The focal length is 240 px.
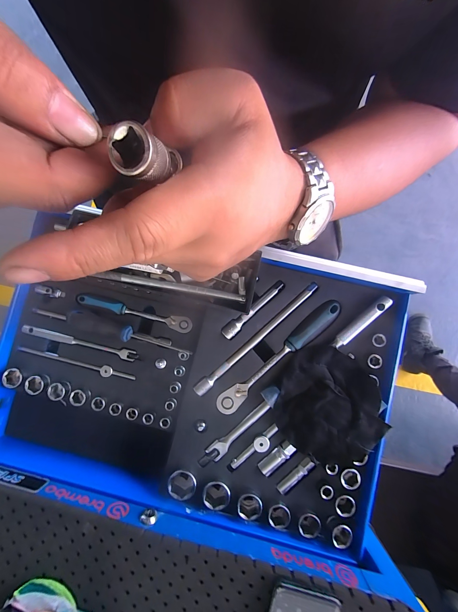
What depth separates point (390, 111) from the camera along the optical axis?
0.20m

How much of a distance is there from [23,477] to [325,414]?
416 mm

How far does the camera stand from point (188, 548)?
10.87 inches

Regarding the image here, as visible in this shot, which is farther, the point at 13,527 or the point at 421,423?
the point at 421,423

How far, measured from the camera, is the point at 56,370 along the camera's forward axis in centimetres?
37.3

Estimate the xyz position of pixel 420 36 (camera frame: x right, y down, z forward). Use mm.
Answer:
(130, -184, 163)

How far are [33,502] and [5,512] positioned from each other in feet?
0.12

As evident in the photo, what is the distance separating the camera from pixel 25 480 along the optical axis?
0.31 meters

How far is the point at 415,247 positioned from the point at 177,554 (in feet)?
5.14

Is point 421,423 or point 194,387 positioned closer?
point 194,387

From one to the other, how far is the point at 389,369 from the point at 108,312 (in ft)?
1.42

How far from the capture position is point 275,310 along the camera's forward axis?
1.236 feet

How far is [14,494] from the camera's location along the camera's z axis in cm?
28.6

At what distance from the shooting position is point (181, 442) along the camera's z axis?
36.2 centimetres

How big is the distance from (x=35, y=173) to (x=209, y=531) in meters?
0.44

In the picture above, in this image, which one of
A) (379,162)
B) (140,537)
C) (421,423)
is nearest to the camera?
(379,162)

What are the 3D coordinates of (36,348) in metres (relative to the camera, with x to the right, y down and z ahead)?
(-0.311, 0.068, 0.386)

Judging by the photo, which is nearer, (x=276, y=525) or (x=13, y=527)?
(x=13, y=527)

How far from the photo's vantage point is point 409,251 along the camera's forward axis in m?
1.26

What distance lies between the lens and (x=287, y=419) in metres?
0.35

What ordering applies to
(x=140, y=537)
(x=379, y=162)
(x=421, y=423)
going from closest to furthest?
1. (x=379, y=162)
2. (x=140, y=537)
3. (x=421, y=423)

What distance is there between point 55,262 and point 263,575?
1.264ft

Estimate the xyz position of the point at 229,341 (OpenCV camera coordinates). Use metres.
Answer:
(0.001, 0.055, 0.373)
